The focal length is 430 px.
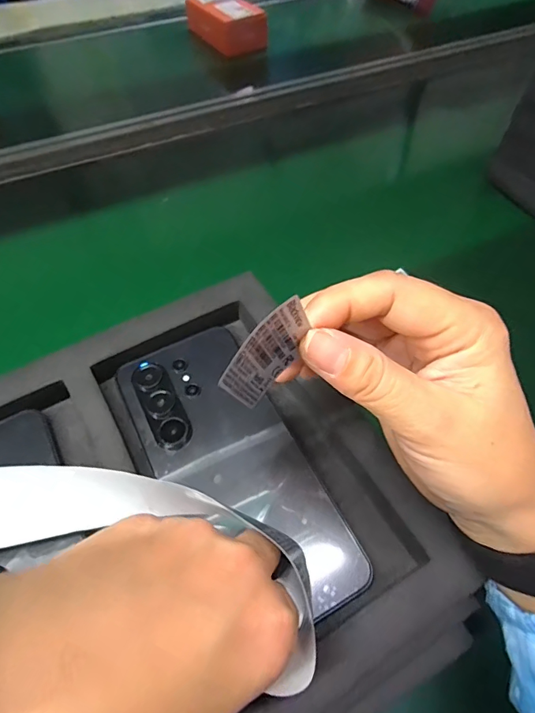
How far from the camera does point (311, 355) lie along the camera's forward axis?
0.482ft

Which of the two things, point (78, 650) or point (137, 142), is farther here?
point (137, 142)

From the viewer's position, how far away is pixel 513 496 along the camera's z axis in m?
0.149

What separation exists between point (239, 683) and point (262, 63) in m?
1.094

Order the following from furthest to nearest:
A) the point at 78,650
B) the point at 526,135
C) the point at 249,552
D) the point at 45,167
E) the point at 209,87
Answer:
the point at 209,87, the point at 45,167, the point at 526,135, the point at 249,552, the point at 78,650

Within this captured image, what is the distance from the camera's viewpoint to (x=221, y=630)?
0.121 meters

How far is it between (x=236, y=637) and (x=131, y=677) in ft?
0.102

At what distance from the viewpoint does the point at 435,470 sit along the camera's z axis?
0.151 m

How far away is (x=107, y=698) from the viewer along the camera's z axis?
9.8 centimetres

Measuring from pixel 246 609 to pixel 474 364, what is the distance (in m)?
0.109

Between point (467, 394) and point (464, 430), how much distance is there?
1.4 centimetres

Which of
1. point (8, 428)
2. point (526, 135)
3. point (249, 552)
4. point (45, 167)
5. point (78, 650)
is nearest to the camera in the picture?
point (78, 650)

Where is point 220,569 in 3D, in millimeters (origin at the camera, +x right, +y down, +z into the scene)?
(-15, 67, 136)

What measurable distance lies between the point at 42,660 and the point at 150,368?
0.175 m

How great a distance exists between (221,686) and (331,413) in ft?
0.465

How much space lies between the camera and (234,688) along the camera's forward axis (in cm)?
11.8

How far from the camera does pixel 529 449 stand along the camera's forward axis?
0.493ft

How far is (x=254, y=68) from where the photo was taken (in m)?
0.942

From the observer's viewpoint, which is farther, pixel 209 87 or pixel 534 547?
pixel 209 87

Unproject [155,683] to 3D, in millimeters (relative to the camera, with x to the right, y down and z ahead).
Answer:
(-27, 80, 104)

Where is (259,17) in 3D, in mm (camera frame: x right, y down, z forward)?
(-15, -673, 849)

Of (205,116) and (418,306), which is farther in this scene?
(205,116)

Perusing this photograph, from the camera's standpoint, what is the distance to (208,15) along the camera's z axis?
0.846m
